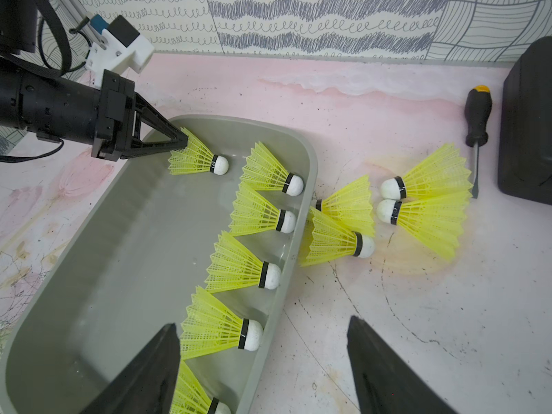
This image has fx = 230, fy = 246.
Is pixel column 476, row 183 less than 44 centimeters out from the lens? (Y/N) Y
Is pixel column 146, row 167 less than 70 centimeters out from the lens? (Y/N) Y
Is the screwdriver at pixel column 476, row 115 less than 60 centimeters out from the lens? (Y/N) Y
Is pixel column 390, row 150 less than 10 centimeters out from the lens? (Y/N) N
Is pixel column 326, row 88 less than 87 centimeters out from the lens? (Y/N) Y
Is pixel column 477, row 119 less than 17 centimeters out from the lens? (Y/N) N
